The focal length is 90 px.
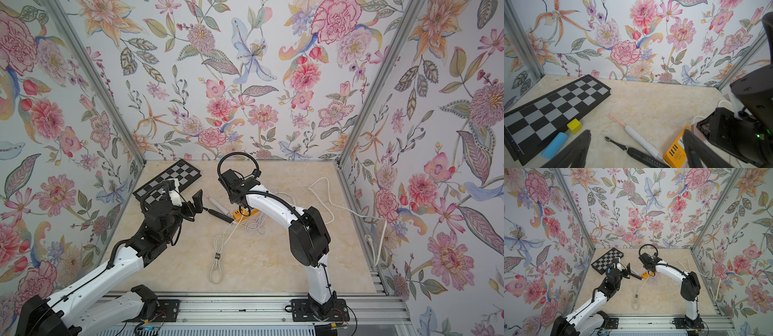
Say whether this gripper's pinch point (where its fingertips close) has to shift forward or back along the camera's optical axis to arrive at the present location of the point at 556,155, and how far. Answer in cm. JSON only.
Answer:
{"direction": "back", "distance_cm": 3.1}

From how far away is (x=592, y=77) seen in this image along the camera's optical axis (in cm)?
47.8

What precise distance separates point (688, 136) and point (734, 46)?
0.775 m

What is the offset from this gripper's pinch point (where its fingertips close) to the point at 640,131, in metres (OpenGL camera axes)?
(0.011, -0.127, -0.265)

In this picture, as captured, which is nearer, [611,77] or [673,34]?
[673,34]

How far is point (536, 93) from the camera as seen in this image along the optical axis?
0.400m

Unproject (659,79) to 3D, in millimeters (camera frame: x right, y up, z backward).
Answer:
(154, 17, -640)

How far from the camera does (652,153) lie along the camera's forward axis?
0.985ft

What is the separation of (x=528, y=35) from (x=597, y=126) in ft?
1.562

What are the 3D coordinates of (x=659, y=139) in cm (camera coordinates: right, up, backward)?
(8.4, -20.1, -35.2)

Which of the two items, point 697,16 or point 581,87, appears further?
point 697,16

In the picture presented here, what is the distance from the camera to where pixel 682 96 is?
56.6 cm

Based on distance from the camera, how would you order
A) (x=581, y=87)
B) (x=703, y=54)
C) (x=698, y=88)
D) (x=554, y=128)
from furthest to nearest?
(x=698, y=88), (x=703, y=54), (x=581, y=87), (x=554, y=128)

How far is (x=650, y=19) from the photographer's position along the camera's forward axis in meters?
0.429

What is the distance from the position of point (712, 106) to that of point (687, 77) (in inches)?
8.70

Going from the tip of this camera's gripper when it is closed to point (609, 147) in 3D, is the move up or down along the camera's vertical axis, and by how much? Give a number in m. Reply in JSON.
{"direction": "down", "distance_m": 0.146}

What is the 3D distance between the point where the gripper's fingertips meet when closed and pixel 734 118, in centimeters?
18.7

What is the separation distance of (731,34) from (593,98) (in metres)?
0.786

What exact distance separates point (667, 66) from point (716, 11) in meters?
0.321

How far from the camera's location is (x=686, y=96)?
0.566 meters

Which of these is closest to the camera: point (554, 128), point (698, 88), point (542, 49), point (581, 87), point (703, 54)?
point (554, 128)

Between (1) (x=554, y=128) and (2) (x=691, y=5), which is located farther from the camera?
(2) (x=691, y=5)

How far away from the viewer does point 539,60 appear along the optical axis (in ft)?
1.550

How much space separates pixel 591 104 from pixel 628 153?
0.210 meters

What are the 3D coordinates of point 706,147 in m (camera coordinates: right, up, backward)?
(0.052, -0.046, -0.070)

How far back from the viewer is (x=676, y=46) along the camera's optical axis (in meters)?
0.522

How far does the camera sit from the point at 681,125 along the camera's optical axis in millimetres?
415
